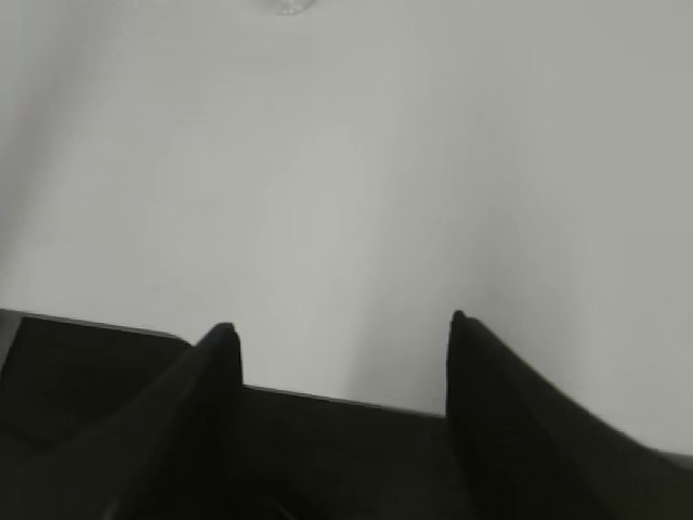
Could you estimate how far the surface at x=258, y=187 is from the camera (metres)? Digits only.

0.37

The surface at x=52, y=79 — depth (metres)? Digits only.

0.42

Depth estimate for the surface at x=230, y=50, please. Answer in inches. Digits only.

17

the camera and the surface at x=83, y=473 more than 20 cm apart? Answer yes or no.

No

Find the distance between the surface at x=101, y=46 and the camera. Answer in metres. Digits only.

0.43

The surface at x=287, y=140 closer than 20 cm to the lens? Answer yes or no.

No

